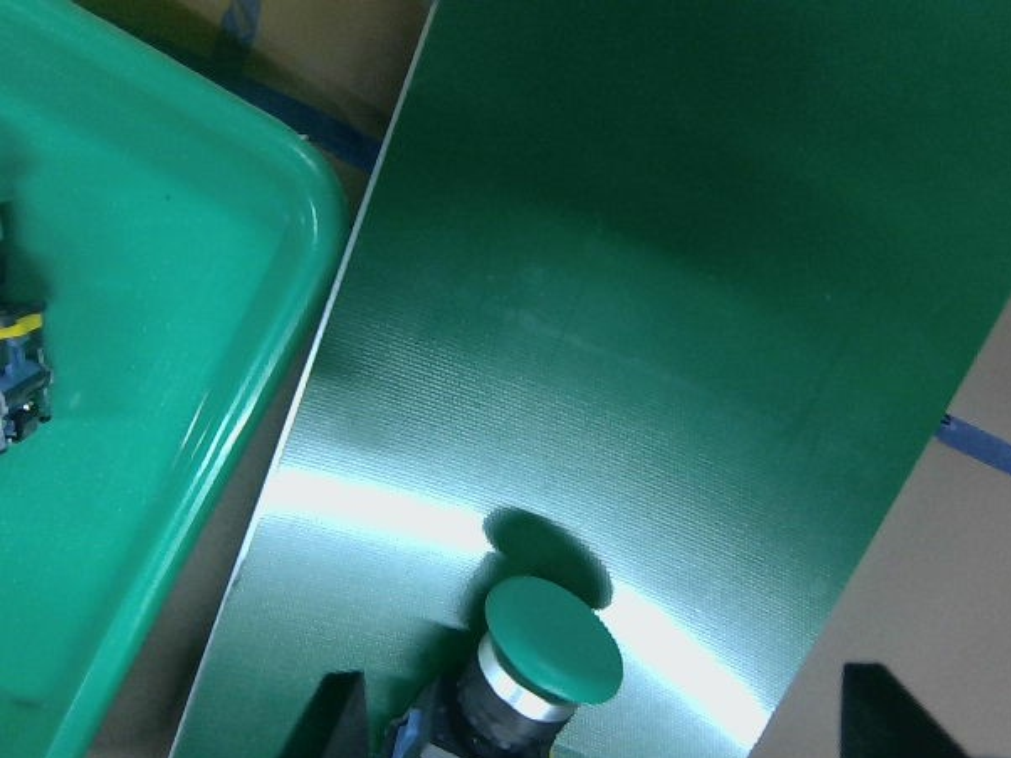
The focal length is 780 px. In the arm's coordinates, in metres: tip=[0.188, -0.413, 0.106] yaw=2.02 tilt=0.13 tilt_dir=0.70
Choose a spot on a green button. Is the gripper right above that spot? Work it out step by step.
Green button: pixel (546, 631)
Where the gripper would land: (581, 590)
Offset right in the picture ≈ -0.010 m
Offset up in the picture ≈ -0.004 m
Picture right, in the arm's axes = (cos(yaw), sin(yaw)) = (cos(2.02), sin(2.02)) = (-0.434, 0.901)
Picture up, in the arm's axes = (-sin(yaw), cos(yaw)) = (-0.901, -0.434)
Move = offset right · picture right + offset up · picture up = -0.010 · (-0.434, 0.901) + (-0.004) · (-0.901, -0.434) = (0.008, -0.007) m
New position = tip + move = (0.188, -0.413) + (0.008, -0.007) = (0.196, -0.420) m
Distance to move = √(0.008² + (-0.007)²) = 0.011 m
Lined up (within 0.02 m)? 0.011 < 0.02, so yes
